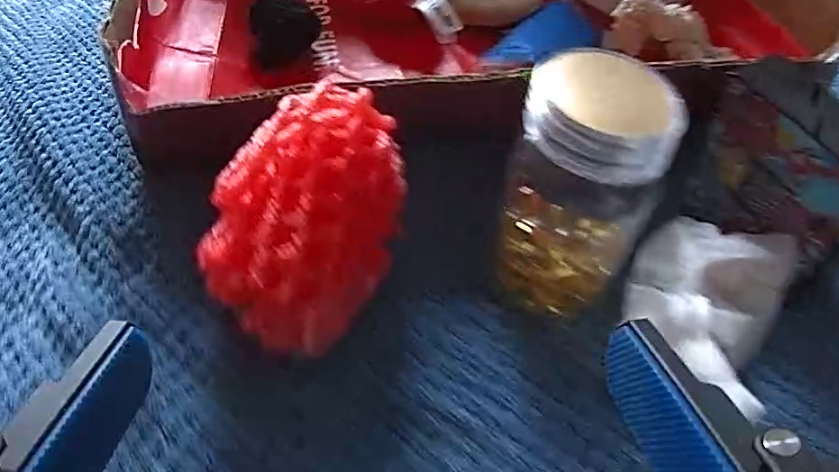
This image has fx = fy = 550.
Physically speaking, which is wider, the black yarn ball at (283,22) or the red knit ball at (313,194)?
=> the red knit ball
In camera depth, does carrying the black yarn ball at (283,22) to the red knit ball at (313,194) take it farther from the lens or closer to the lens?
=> closer
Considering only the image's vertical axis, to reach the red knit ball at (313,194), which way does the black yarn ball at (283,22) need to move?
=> down
